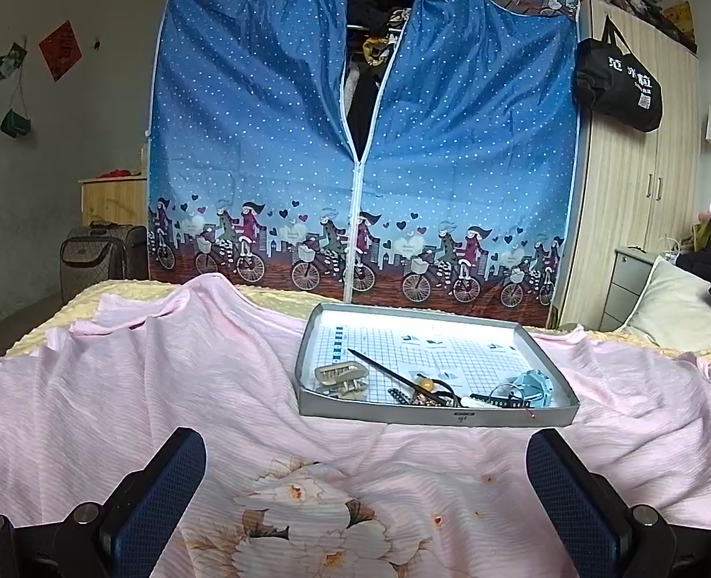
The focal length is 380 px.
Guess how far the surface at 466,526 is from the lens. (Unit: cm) Approximately 21.9 centimeters.
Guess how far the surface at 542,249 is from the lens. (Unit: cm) Approximately 125.0 centimeters.
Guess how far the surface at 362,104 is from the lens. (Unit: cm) Approximately 115.3 centimeters.
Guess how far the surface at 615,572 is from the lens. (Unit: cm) Approximately 4.6 centimeters.
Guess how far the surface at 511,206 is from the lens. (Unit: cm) Approximately 118.1 centimeters.
